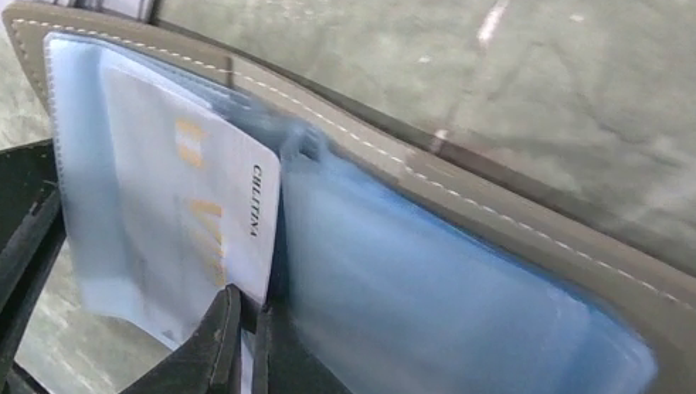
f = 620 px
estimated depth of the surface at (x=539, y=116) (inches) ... 4.0
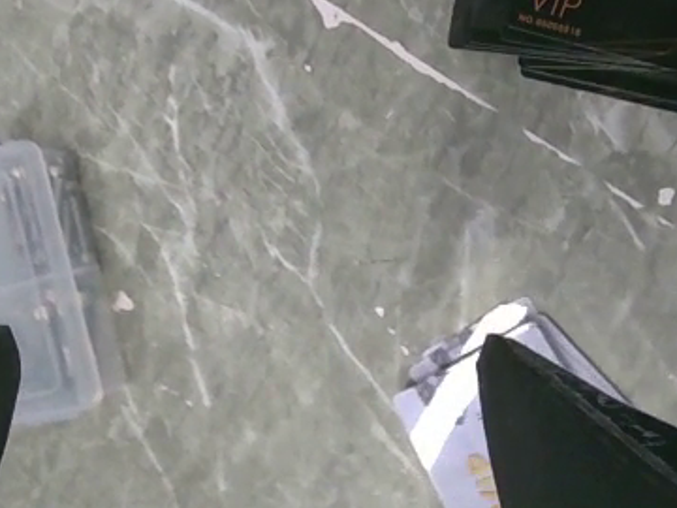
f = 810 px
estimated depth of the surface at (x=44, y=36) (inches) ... 16.4
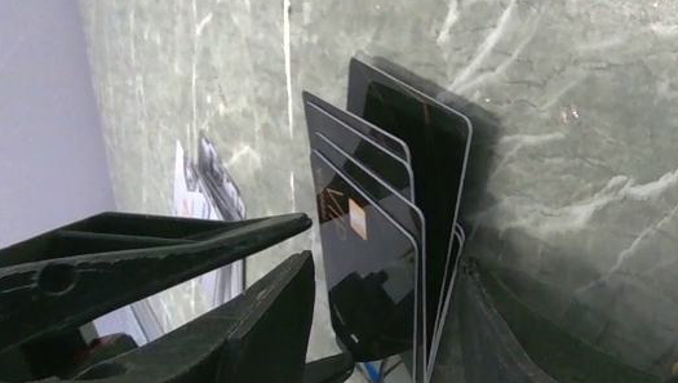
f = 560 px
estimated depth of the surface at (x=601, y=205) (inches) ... 4.3
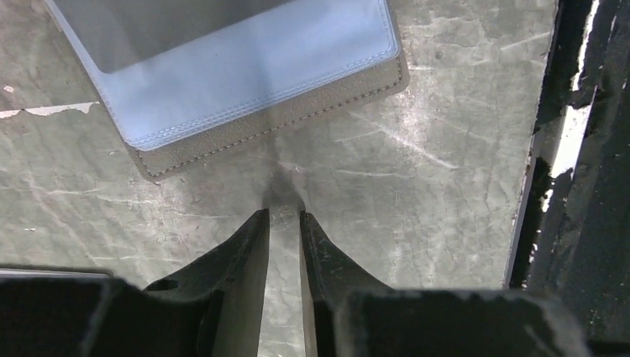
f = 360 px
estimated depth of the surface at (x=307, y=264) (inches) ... 3.6
